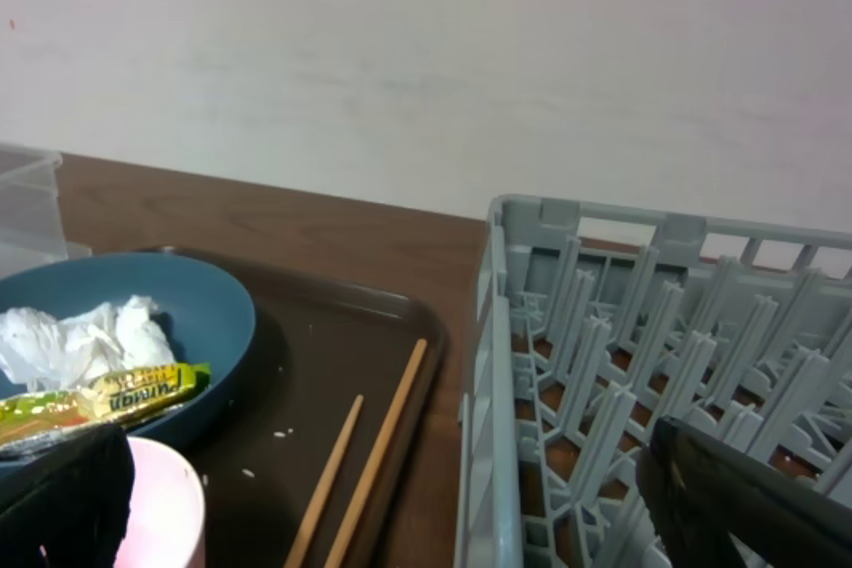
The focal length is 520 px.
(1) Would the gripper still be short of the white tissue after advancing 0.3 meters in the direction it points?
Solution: no
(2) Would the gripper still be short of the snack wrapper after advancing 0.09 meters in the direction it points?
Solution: yes
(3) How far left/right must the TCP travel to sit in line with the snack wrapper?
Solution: 0.197 meters to the left
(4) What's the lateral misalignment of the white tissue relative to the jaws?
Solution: 0.210 meters to the left
